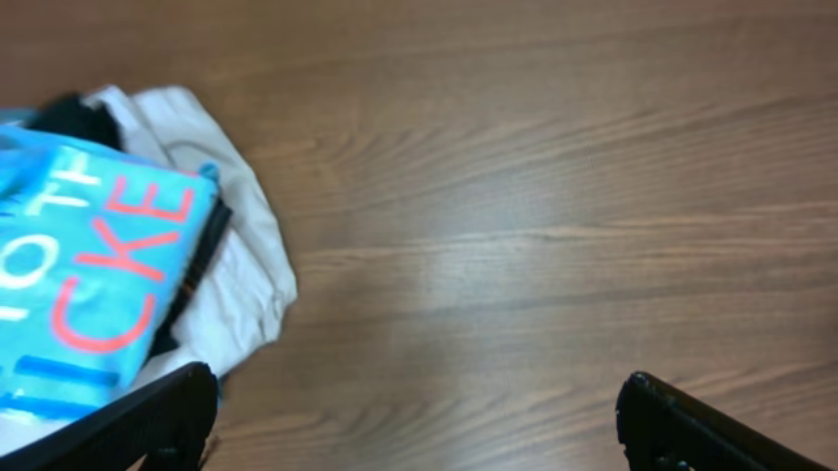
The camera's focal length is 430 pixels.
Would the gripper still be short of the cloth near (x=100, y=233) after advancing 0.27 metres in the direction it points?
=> nope
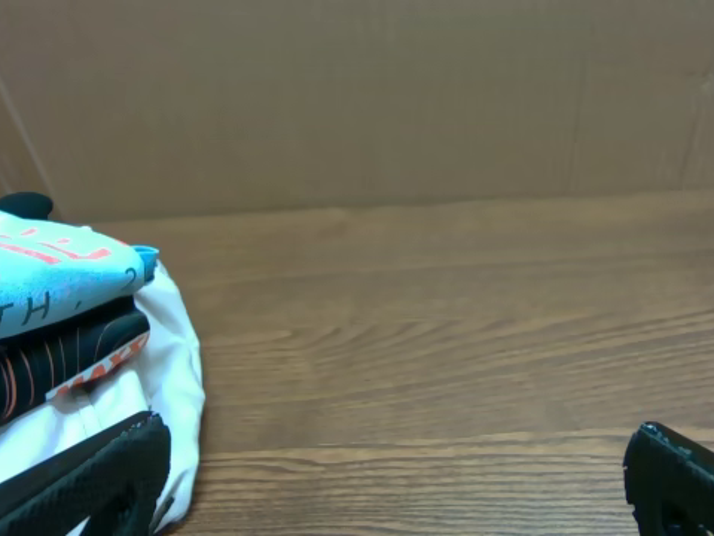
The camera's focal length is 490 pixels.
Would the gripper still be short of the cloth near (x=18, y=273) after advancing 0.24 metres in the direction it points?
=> nope
